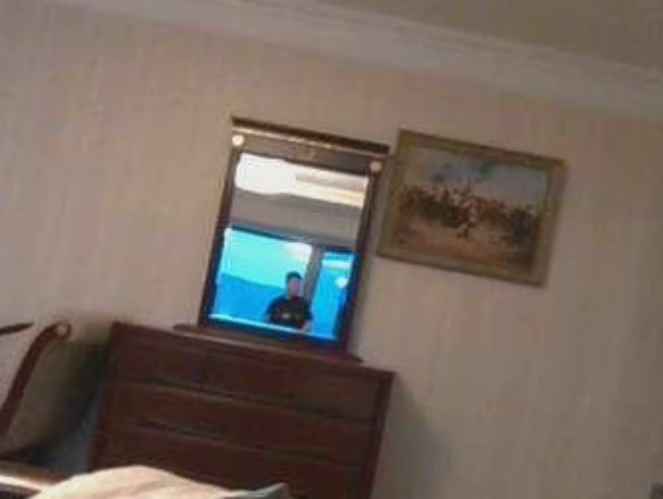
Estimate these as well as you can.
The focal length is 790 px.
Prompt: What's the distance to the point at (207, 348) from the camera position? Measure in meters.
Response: 3.169 meters

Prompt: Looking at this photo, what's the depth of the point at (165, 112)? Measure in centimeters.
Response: 378.6 centimeters

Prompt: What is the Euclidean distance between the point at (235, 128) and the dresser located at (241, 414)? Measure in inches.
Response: 52.1 inches

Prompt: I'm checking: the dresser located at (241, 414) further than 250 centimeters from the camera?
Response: yep

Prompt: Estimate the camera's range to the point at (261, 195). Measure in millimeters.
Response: 3671 millimeters

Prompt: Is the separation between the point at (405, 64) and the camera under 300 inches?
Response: yep

